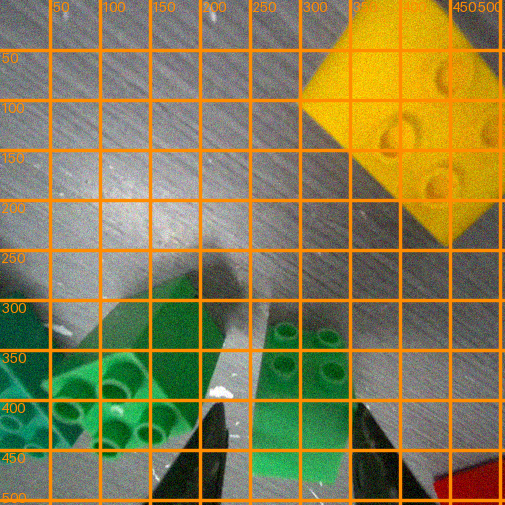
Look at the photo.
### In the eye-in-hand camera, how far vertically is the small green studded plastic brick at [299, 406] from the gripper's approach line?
1.0 cm up.

